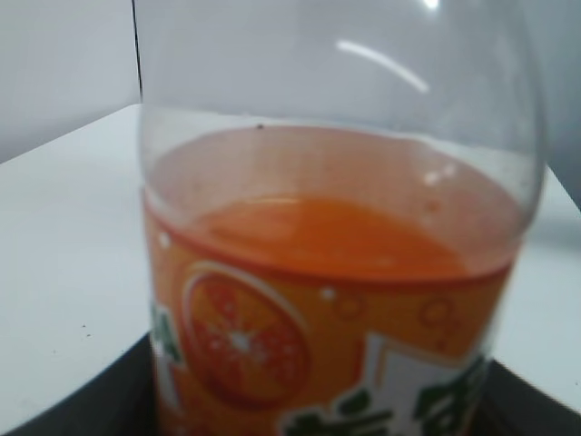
Q: Give the depth of the point at (480, 38) relative to the camera.
Options: 52.8 centimetres | 18.8 centimetres | 31.5 centimetres
A: 52.8 centimetres
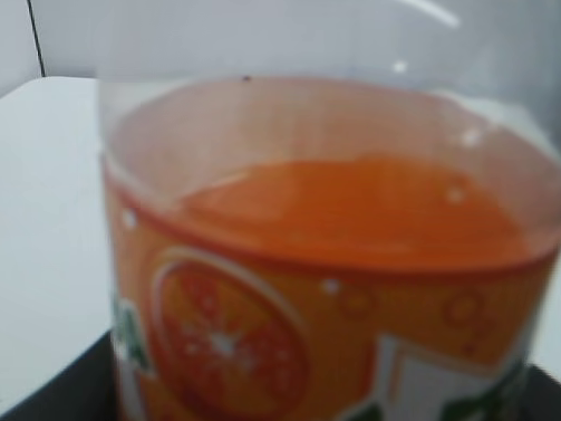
Q: Give the depth of the point at (83, 332) relative to the camera.
Options: 30.2 centimetres | 13.9 centimetres
A: 30.2 centimetres
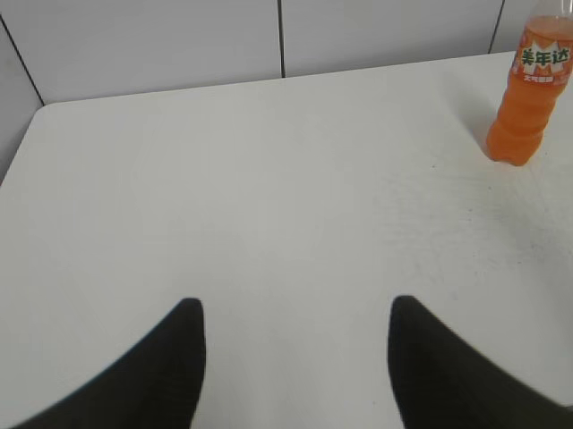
Q: Give the depth of the point at (531, 268) relative to the camera.
Options: 43.6 centimetres | 23.2 centimetres
A: 43.6 centimetres
